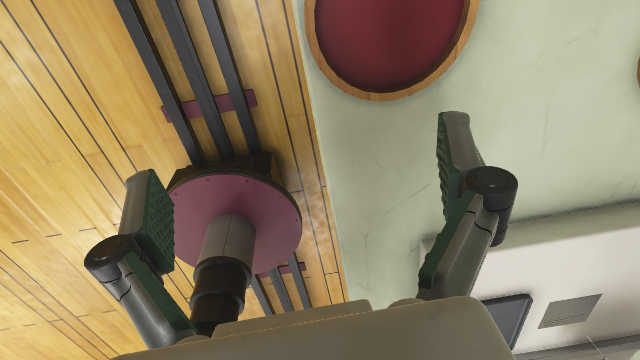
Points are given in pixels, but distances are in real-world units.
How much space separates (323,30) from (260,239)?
3.060ft

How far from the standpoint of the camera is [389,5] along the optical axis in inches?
9.08

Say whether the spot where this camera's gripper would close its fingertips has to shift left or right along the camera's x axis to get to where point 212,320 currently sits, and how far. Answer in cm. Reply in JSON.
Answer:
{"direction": "left", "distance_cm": 24.3}

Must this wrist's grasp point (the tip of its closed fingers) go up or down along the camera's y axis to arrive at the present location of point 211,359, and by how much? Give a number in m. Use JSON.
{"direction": "down", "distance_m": 0.043}

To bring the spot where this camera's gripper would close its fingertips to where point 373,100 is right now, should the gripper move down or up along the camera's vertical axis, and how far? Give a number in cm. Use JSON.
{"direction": "up", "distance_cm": 5.7}

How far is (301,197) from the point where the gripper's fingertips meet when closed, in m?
1.173

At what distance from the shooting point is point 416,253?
400 millimetres

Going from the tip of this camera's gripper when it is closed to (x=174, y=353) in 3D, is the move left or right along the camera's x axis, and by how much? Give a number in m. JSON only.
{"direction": "left", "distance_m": 0.017}

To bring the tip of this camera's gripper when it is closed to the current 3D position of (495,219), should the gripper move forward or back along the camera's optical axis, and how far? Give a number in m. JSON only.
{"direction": "back", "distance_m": 0.058}

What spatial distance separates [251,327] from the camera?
66 millimetres

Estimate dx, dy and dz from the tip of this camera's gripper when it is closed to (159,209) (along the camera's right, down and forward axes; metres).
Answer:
(-0.060, 0.023, -0.021)

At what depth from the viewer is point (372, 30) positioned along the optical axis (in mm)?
240

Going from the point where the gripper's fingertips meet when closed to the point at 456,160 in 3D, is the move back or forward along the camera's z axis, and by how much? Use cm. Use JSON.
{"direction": "back", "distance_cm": 4.3}

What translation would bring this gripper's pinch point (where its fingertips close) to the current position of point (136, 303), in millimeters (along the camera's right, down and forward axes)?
(-45, 47, -62)

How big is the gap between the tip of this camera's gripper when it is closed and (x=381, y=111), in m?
0.151

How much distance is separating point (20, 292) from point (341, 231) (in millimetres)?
1949

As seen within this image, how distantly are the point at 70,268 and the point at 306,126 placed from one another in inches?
51.59

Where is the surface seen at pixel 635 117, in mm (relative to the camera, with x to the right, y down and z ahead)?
(311, -62, 308)

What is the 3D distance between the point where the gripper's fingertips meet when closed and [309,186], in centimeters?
113.9

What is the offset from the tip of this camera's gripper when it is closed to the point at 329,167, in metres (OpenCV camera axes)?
(0.020, -0.003, 0.155)
